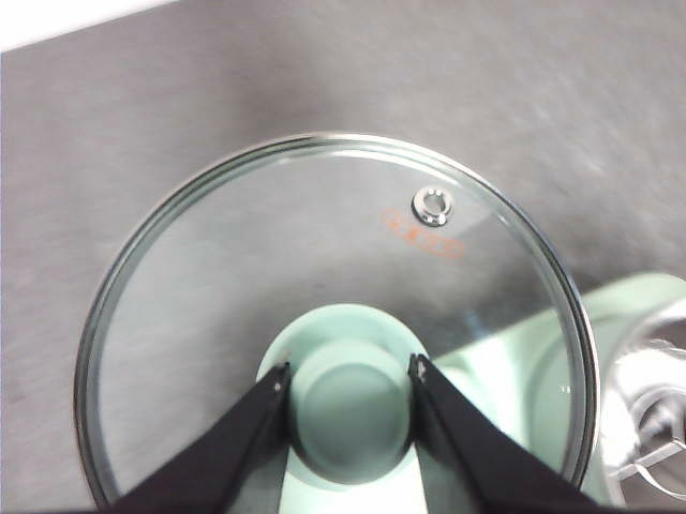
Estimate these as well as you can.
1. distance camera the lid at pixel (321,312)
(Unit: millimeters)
129 mm.
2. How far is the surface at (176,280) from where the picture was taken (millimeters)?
383 mm.
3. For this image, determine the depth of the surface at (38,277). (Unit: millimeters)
374 mm.
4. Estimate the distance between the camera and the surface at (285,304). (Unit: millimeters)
383 mm.
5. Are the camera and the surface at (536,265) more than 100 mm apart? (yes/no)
Yes.
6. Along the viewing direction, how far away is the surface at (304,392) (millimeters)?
106 mm.
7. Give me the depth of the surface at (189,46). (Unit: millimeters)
432 mm.
